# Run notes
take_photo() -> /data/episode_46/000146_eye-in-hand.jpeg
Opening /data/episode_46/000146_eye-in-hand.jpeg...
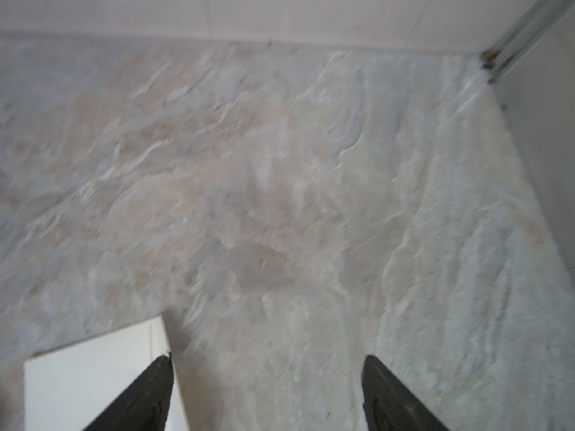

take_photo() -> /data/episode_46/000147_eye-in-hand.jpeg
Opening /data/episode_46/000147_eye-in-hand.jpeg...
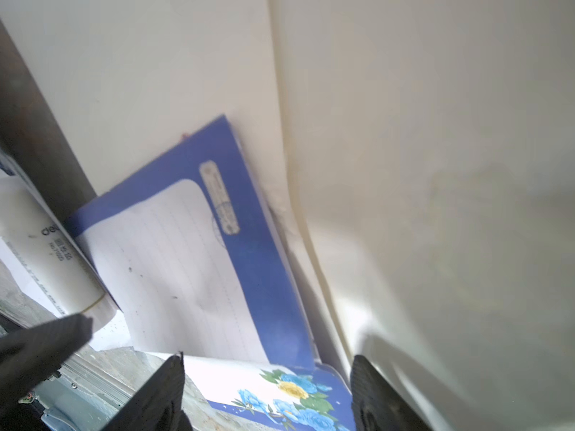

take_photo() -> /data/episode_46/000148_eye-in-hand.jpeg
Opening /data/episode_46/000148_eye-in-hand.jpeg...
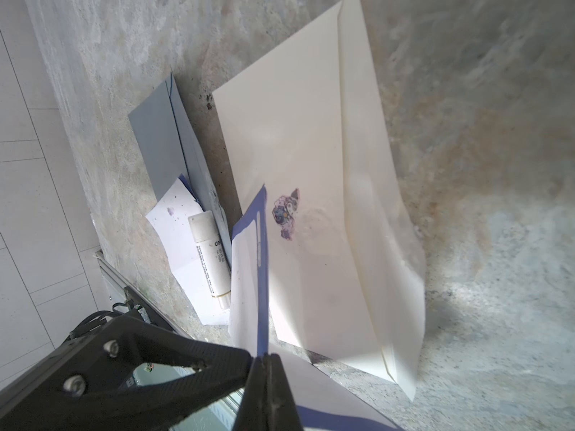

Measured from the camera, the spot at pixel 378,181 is 6in away.
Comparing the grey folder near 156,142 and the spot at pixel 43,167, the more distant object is the spot at pixel 43,167.
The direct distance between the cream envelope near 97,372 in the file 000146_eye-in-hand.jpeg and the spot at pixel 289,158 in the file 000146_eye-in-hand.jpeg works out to 11in.
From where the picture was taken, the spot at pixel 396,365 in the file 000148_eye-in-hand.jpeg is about 7in away.
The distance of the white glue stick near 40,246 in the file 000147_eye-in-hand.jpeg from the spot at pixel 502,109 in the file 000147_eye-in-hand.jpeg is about 8in.
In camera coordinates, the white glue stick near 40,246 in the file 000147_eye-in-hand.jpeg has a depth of 5in.
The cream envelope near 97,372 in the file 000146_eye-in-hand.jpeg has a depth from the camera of 7in.
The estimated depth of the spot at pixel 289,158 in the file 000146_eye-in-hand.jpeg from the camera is 12in.
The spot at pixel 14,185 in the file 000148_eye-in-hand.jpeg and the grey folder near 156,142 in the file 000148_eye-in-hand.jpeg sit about 20in from each other.
